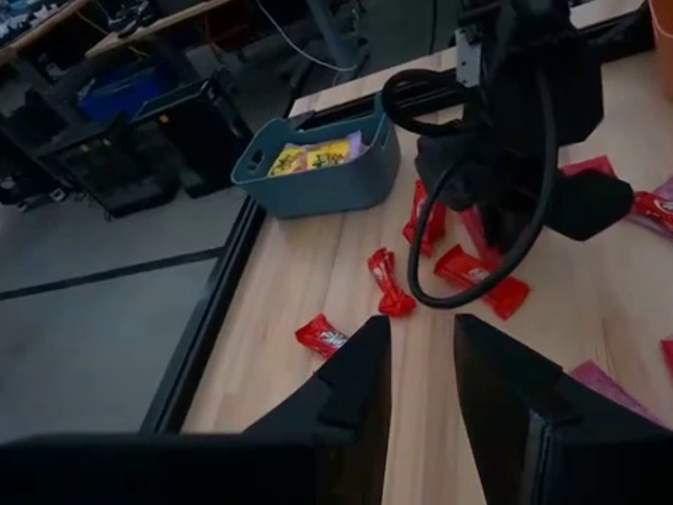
* **point (386,232) to point (174,30) straight line (m):** 3.109
* **camera-nearest of point (630,341) and point (206,431):** point (630,341)
* **point (582,387) to point (206,431) straight line (m):** 0.431
* **point (582,387) distance to camera (m):** 0.065
* **d_depth(point (370,96), point (386,187)) (m):** 0.165
* **point (174,30) camera range (m):** 3.044
* **measured distance point (630,341) to point (386,187) (m):** 0.314
